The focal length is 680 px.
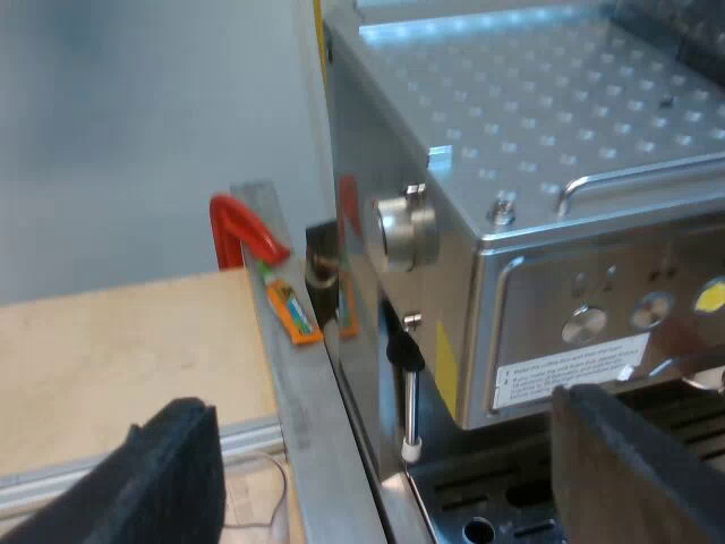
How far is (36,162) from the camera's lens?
1155 mm

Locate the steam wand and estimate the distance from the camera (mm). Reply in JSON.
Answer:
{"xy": [409, 397], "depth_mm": 429}

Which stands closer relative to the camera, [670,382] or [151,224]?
[670,382]

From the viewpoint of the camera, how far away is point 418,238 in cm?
30.7

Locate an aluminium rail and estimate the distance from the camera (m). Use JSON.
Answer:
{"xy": [298, 397], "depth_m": 0.542}

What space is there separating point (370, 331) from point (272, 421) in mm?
161

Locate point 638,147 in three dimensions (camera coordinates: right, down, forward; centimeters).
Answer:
(11.1, -5.9, 28.8)

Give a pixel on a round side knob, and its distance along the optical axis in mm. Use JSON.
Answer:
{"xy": [406, 227], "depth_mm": 311}

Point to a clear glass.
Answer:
(255, 493)

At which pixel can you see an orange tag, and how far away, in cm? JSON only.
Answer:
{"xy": [290, 308], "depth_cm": 60.7}

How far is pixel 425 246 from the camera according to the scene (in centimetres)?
30.0

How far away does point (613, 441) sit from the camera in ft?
0.31

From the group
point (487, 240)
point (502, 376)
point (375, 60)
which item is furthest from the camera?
point (375, 60)

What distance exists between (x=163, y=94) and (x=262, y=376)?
2.277 ft

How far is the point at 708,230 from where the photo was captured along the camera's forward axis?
0.859ft

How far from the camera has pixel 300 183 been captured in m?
1.31

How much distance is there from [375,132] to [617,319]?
15.2cm

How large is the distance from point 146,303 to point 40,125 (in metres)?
0.58

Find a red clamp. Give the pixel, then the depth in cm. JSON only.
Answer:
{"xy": [244, 227], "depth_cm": 69.6}

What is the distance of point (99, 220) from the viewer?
1.24 meters

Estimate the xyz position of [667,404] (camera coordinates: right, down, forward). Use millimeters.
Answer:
(223, 87, 522)

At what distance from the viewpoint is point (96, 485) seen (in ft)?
0.29

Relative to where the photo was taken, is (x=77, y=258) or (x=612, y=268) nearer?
(x=612, y=268)
